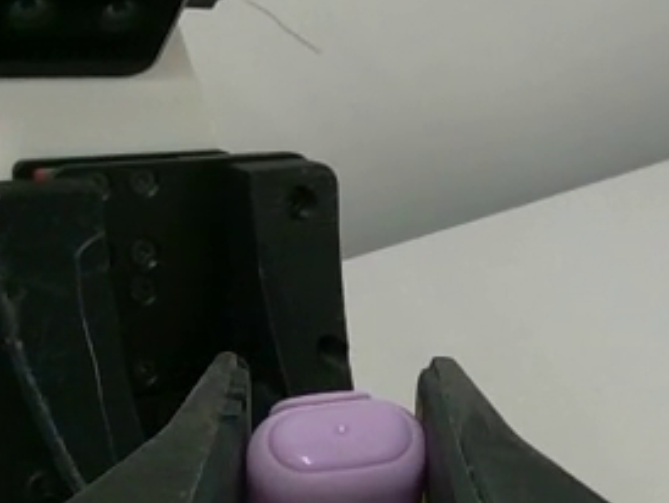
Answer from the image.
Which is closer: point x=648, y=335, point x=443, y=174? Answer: point x=648, y=335
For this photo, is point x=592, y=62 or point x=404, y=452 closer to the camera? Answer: point x=404, y=452
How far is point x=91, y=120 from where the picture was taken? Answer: around 7.6 inches
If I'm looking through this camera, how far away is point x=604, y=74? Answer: around 33.6 inches
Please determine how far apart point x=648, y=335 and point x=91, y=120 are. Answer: around 20.9 inches
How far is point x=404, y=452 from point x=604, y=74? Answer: around 31.3 inches
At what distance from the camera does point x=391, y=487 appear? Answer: around 4.5 inches
